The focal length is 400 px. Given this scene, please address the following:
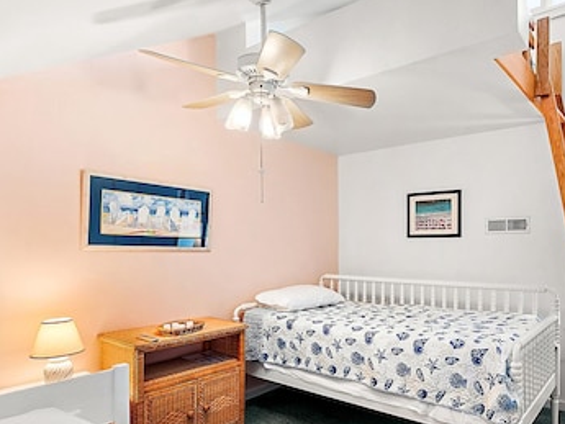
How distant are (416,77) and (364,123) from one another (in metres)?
0.91

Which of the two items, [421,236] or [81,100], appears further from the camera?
[421,236]

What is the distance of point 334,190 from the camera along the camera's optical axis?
4.33 metres

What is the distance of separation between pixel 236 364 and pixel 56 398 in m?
1.29

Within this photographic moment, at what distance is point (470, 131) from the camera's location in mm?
3289

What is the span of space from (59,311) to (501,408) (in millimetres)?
2468

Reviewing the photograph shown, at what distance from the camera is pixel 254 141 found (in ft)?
11.7

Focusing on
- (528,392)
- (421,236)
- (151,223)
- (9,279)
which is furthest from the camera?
(421,236)

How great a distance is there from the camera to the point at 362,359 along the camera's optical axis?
2.36 metres

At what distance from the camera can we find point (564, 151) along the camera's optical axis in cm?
232

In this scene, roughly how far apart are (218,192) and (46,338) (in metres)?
1.54

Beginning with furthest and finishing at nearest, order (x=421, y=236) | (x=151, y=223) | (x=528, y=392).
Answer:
(x=421, y=236), (x=151, y=223), (x=528, y=392)

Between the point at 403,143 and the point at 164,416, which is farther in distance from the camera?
the point at 403,143

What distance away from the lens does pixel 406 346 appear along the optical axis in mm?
2190

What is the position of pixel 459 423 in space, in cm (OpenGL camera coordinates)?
(94, -111, -191)

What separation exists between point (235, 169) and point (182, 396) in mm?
1770

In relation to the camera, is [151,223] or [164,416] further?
[151,223]

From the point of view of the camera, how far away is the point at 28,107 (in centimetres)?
248

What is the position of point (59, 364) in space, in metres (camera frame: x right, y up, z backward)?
(-1.15, -0.82, -2.25)

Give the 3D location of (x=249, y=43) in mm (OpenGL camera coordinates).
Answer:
(-189, 1147, -2984)

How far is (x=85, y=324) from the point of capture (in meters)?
2.58

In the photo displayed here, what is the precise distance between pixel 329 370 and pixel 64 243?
177cm

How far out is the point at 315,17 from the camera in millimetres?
2784
